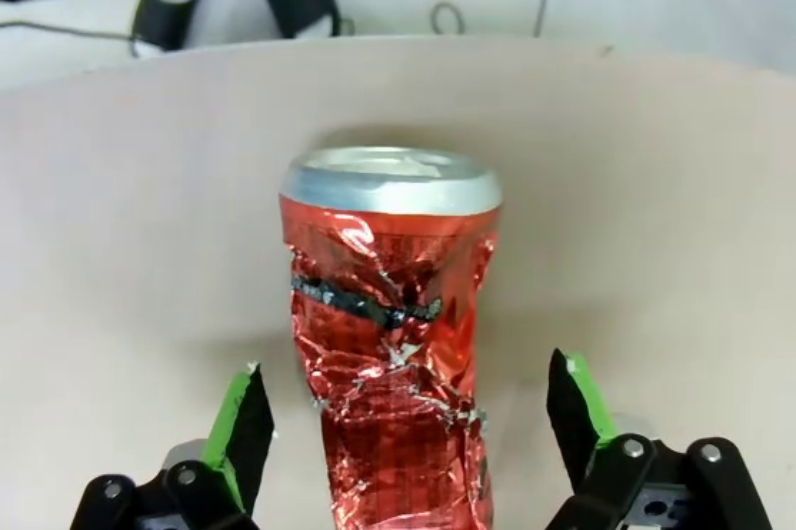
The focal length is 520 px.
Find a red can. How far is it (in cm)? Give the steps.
Location: (390, 357)
Edge pixels: (296, 347), (475, 347)
Apparent span = 475 - 296 = 179 px
Actual span ~ 4.3 cm
Depth = focal length * actual span / apparent span = 520 * 4.3 / 179 = 12.5 cm
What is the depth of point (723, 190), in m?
0.144
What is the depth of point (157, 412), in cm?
16.2
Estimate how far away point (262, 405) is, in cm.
13.2
